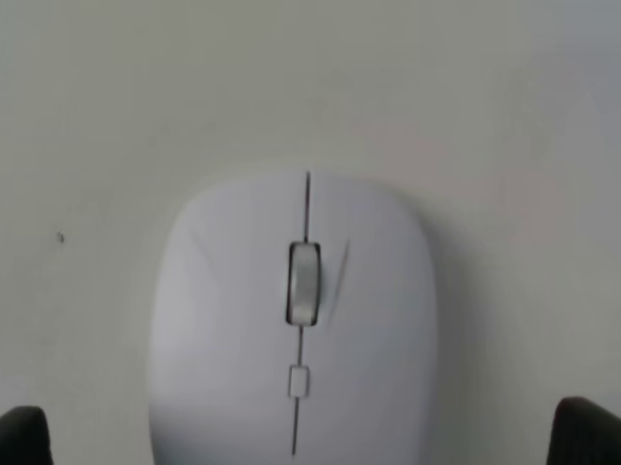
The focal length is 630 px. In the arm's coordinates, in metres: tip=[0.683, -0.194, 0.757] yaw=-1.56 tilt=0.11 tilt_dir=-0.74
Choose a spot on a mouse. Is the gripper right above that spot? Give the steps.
Mouse: pixel (294, 348)
Spot straight below the gripper: (298, 384)
Offset right in the picture ≈ -0.001 m
Offset up in the picture ≈ 0.007 m
Picture right, in the arm's axes = (cos(yaw), sin(yaw)) = (cos(-1.56), sin(-1.56)) = (0.011, -1.000)
Picture up, in the arm's axes = (-sin(yaw), cos(yaw)) = (1.000, 0.011)
Move = offset right × picture right + offset up × picture up = -0.001 × (0.011, -1.000) + 0.007 × (1.000, 0.011) = (0.007, 0.001) m
New position = tip + move = (0.683, -0.194) + (0.007, 0.001) = (0.690, -0.193) m
Distance to move = √(0.007² + 0.001²) = 0.007 m
Lined up (within 0.02 m)? 0.007 < 0.02, so yes
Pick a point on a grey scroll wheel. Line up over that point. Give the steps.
Grey scroll wheel: pixel (304, 283)
Spot straight below the gripper: (298, 384)
Offset right in the picture ≈ 0.002 m
Offset up in the picture ≈ 0.020 m
Picture right, in the arm's axes = (cos(yaw), sin(yaw)) = (cos(-1.56), sin(-1.56)) = (0.011, -1.000)
Picture up, in the arm's axes = (-sin(yaw), cos(yaw)) = (1.000, 0.011)
Move = offset right × picture right + offset up × picture up = 0.002 × (0.011, -1.000) + 0.020 × (1.000, 0.011) = (0.020, -0.002) m
New position = tip + move = (0.683, -0.194) + (0.020, -0.002) = (0.703, -0.196) m
Distance to move = √(0.020² + (-0.002)²) = 0.02010 m
Lined up before moving (within 0.02 m)? 0.02010 ≥ 0.02, so no
